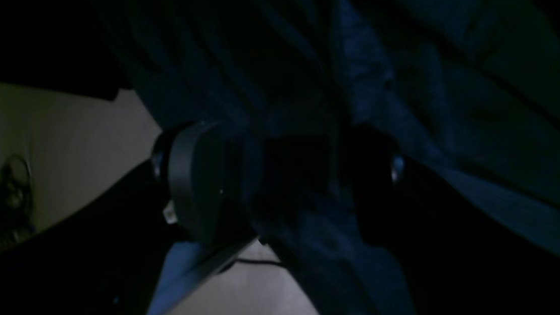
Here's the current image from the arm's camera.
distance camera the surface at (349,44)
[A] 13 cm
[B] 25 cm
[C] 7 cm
[A]
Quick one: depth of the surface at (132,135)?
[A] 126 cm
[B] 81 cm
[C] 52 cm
[A]
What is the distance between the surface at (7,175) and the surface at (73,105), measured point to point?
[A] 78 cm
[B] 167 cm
[A]
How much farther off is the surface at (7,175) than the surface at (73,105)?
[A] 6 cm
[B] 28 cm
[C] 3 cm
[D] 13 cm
[B]
